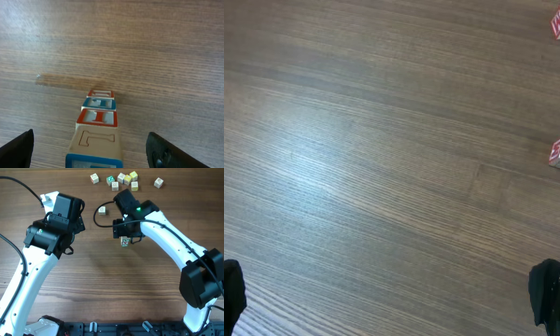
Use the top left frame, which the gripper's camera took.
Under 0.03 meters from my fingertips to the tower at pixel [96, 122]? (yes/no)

yes

